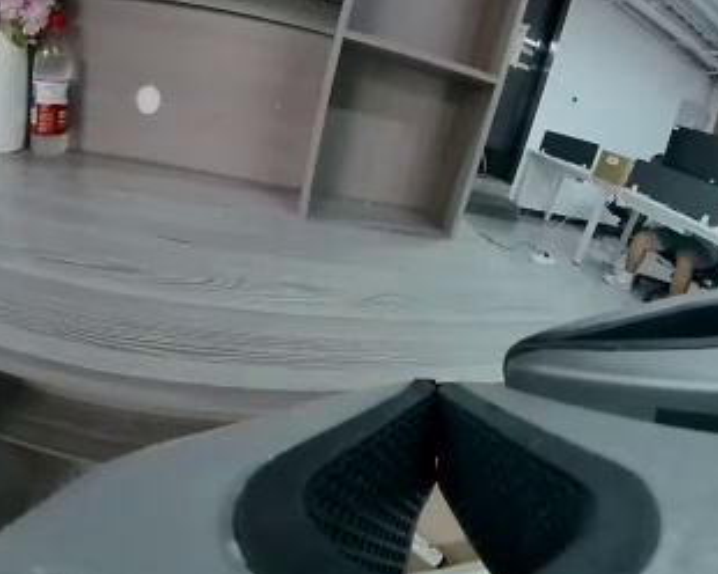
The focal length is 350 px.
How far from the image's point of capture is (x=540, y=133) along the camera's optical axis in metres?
3.138

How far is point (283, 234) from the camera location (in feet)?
1.530

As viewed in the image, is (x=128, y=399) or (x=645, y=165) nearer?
(x=128, y=399)

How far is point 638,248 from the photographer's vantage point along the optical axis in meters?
2.155

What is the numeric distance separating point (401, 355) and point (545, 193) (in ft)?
12.841

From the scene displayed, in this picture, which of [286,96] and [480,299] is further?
[286,96]

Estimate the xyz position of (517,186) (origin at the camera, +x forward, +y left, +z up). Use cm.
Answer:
(344.1, -172.6, 107.9)

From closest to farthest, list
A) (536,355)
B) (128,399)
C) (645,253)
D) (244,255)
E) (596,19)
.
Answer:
(536,355)
(128,399)
(244,255)
(645,253)
(596,19)

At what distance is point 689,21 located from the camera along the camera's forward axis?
2.059 meters

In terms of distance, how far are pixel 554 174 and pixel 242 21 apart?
379.6 centimetres

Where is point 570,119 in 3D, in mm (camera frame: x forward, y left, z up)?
(3050, -2290, 1798)

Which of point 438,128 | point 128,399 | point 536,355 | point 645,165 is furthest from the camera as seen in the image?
point 645,165

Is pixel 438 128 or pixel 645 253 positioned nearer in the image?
pixel 438 128

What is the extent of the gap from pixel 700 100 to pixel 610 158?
3086 mm

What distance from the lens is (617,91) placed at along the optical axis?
2854 millimetres

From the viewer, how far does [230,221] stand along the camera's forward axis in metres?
0.464

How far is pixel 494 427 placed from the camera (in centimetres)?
8.2

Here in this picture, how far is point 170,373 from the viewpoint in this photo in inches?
9.74

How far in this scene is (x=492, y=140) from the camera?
3.306 m

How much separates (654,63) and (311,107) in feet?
15.431

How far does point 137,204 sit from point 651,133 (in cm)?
507.3

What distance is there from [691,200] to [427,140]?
214.0 cm

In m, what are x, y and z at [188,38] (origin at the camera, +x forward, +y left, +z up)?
(0.473, 0.301, 0.387)
